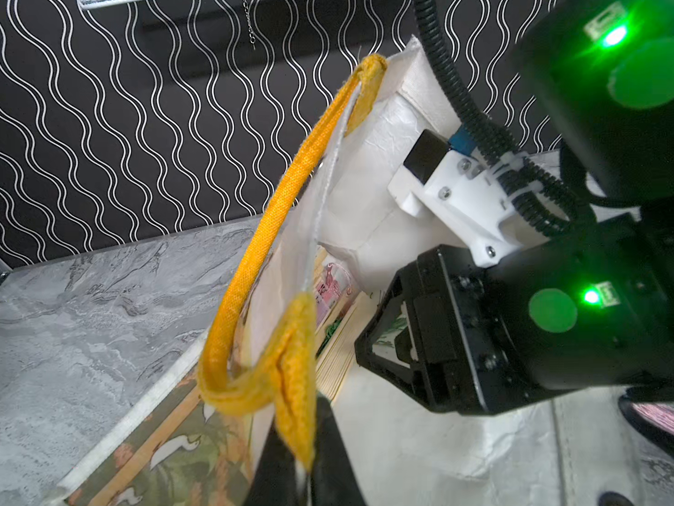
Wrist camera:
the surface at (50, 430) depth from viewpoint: 285 millimetres
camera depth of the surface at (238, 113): 448 millimetres
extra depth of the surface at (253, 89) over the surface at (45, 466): 171 millimetres
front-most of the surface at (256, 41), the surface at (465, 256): The surface at (465, 256)
